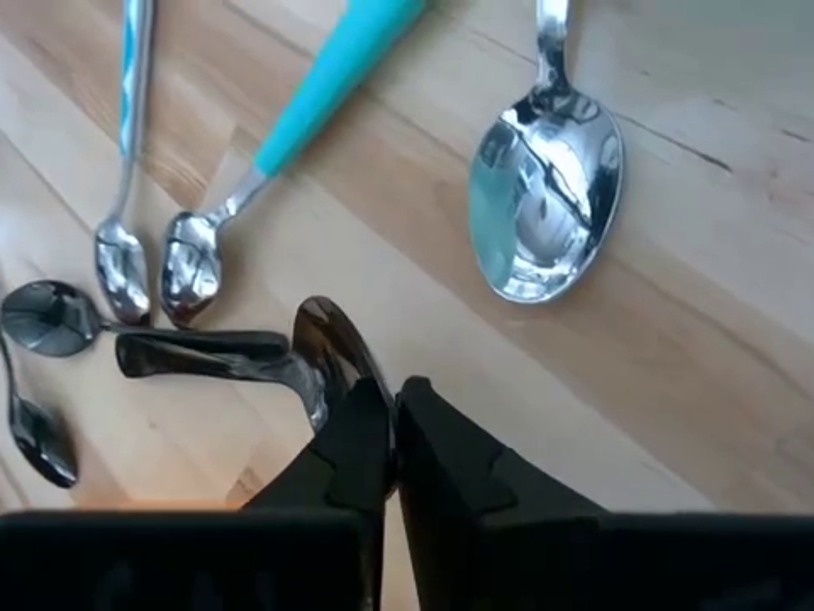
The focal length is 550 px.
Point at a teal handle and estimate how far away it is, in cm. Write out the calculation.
Location: (306, 117)
Opposite edges: (314, 62), (350, 93)
Span in the image = √((350 − 314)² + (93 − 62)²) = 48 px
Actual span ≈ 1.5 cm
Distance from the camera = focal length × actual span ÷ span in the image = 550 × 1.5 ÷ 48 = 17.2 cm
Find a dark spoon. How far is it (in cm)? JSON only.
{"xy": [50, 316], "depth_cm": 26.5}
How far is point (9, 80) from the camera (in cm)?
29.4
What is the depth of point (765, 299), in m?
0.126
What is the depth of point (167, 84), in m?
0.228
